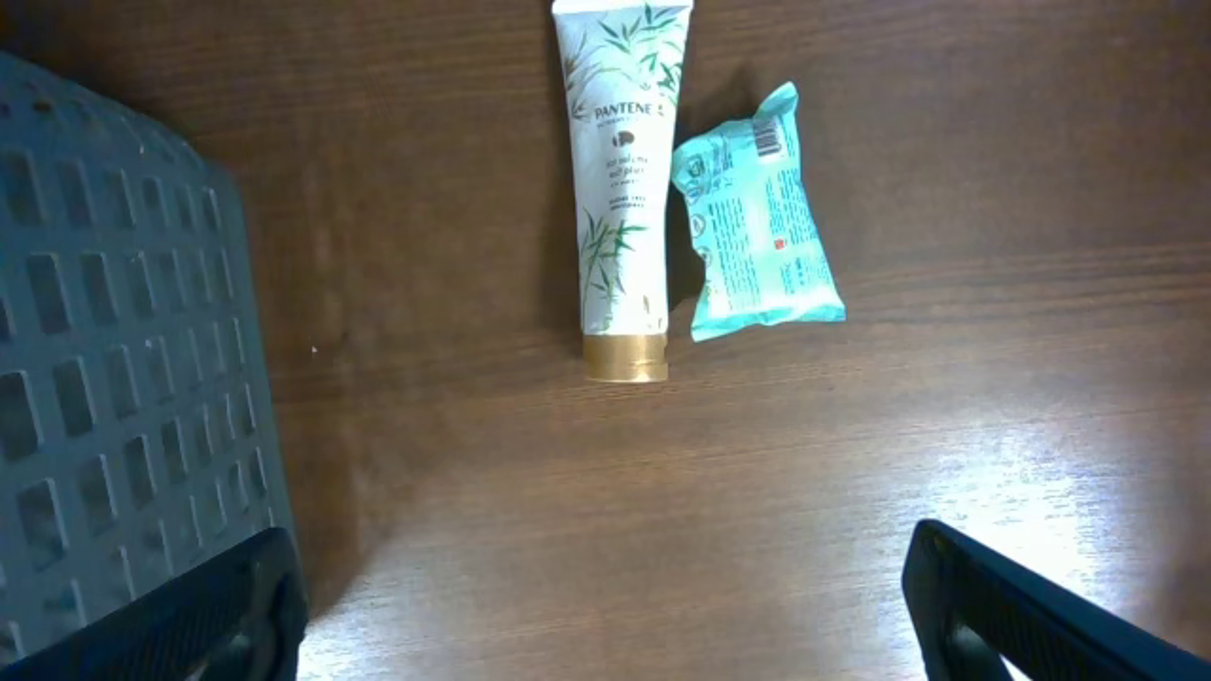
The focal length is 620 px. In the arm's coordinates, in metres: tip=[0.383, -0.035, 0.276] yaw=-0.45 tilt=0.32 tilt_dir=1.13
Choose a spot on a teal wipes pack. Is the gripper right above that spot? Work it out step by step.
Teal wipes pack: at (738, 178)
Where the gripper would land: (607, 345)
Offset right in the image ≈ 0.069 m
Offset up in the image ≈ 0.090 m
Image right, in the arm's axes = (cos(yaw), sin(yaw)) = (cos(-0.45), sin(-0.45)) = (0.900, -0.435)
Image up, in the arm's axes = (-sin(yaw), cos(yaw)) = (0.435, 0.900)
Move = offset right · image right + offset up · image up = 0.069 · (0.900, -0.435) + 0.090 · (0.435, 0.900) = (0.101, 0.051) m
Goal = tip + move = (0.383, -0.035) + (0.101, 0.051) = (0.484, 0.016) m
Length of the move = √(0.101² + 0.051²) = 0.113 m
Lined up (within 0.02 m)? 0.113 ≥ 0.02, so no
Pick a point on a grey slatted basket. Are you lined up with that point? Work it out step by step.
Grey slatted basket: at (140, 460)
Where the gripper would land: (607, 345)
Offset right in the image ≈ -0.186 m
Offset up in the image ≈ -0.035 m
Image right, in the arm's axes = (cos(yaw), sin(yaw)) = (cos(-0.45), sin(-0.45)) = (0.900, -0.435)
Image up, in the arm's axes = (-sin(yaw), cos(yaw)) = (0.435, 0.900)
Move = offset right · image right + offset up · image up = -0.186 · (0.900, -0.435) + (-0.035) · (0.435, 0.900) = (-0.183, 0.049) m
Goal = tip + move = (0.383, -0.035) + (-0.183, 0.049) = (0.200, 0.014) m
Length of the move = √((-0.183)² + 0.049²) = 0.189 m
Lined up (within 0.02 m)? 0.189 ≥ 0.02, so no
